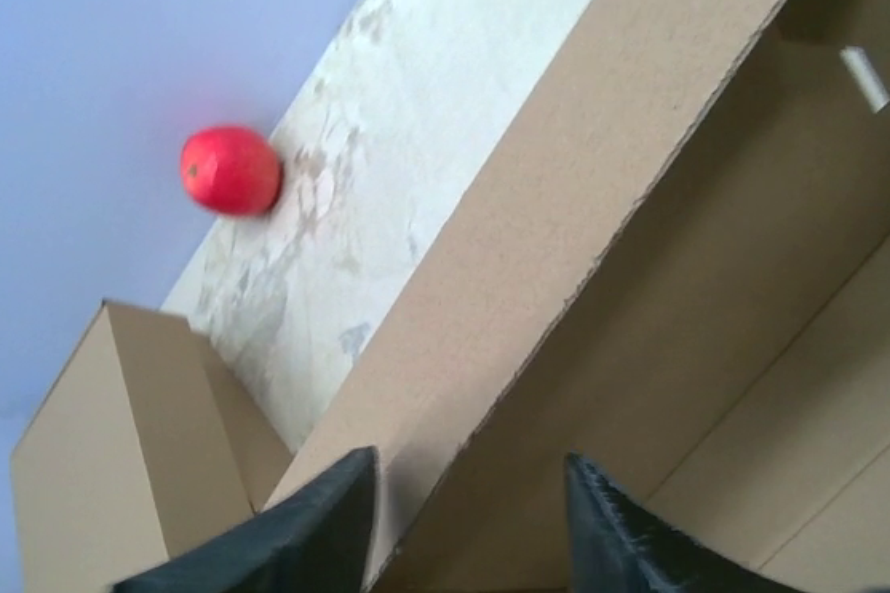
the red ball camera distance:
19.7 inches
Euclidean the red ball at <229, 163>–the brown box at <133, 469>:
10.2 inches
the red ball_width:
3.0 inches
